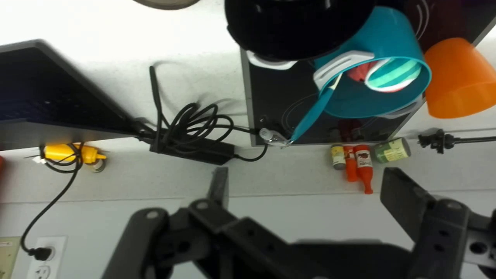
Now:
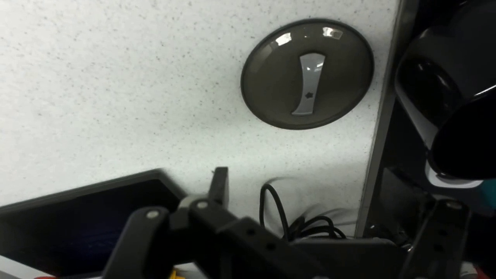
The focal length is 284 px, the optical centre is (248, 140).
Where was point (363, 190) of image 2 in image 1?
[244, 82]
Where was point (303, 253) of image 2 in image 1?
on the gripper
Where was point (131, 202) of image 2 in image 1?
[20, 72]
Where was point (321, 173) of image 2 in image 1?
[201, 60]
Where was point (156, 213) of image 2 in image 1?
on the gripper
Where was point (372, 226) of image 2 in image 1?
[261, 119]
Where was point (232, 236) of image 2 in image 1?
on the gripper
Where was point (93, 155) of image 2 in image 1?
out of view
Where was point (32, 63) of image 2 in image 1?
out of view
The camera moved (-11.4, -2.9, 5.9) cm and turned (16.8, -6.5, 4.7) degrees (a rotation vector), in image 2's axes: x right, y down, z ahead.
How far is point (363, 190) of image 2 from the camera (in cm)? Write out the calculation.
Same point in image 1: (244, 82)
Lens distortion: small
With the camera's turn undone = (244, 82) rotated by (-16.8, 6.5, -4.7) degrees = (275, 165)
Disparity in x = 275 − 363 = -88 px
Pixels from centre = 275 − 248 = 27 px
Depth = (focal length × move right − pixels from centre × move ahead) ÷ disparity = (284 × (-11.4) − 27 × 5.9) ÷ (-88) = (-3237.6 − 159.3) ÷ (-88) = -3396.9 ÷ (-88) = 38.6 cm
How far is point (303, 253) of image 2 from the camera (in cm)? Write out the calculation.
Same point in image 1: it moves with the camera, so can't triangulate
Depth ≈ 8.0 cm
